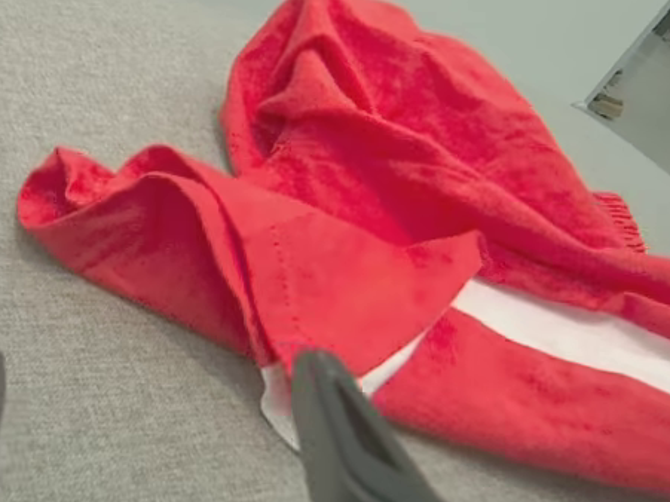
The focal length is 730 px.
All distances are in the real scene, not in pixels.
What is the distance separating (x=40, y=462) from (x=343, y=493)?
90mm

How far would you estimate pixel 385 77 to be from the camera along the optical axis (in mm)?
295

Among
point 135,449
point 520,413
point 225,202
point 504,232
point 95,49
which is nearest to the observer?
point 135,449

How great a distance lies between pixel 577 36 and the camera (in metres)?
1.225

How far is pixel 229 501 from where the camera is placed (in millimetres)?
167

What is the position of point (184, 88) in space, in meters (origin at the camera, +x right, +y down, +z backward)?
(-0.062, -0.069, -0.309)

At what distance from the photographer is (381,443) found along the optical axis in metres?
0.088

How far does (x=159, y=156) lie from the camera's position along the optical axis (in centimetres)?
19.9

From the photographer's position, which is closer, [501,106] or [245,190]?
[245,190]

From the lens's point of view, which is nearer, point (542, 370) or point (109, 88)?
point (542, 370)

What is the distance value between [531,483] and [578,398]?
0.029m

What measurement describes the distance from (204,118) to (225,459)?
0.537 feet

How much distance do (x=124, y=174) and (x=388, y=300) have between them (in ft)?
0.275

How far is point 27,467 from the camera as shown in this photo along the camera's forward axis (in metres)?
0.142

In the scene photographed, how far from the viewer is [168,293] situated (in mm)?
192

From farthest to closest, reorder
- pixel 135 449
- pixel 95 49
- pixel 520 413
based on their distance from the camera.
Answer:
pixel 95 49 > pixel 520 413 > pixel 135 449

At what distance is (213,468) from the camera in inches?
6.69

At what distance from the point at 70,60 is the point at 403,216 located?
5.57 inches

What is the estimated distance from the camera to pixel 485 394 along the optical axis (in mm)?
228

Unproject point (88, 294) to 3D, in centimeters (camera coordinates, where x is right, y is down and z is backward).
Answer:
(-6.4, 1.1, -18.7)

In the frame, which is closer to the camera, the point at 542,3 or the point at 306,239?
the point at 306,239

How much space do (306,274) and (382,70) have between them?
0.398 ft

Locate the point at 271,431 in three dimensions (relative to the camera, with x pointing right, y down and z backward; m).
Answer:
(-0.015, 0.047, -0.189)
